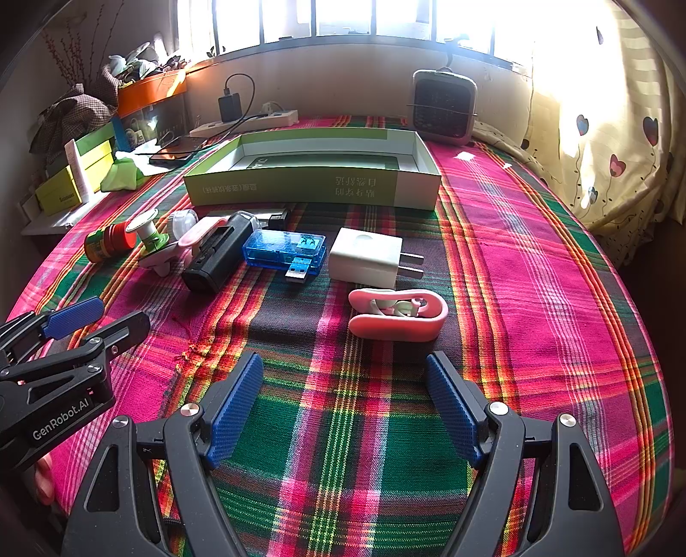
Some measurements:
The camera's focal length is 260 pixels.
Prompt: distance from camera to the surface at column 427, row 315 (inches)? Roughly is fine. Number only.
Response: 5

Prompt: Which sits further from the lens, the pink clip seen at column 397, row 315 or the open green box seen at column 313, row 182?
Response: open green box

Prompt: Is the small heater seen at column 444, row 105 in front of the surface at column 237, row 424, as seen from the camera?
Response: No.

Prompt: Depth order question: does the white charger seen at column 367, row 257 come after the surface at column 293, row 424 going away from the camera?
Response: Yes.

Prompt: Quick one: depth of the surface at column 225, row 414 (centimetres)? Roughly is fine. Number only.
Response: 7

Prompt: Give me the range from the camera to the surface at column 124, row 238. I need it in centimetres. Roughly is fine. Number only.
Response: 18

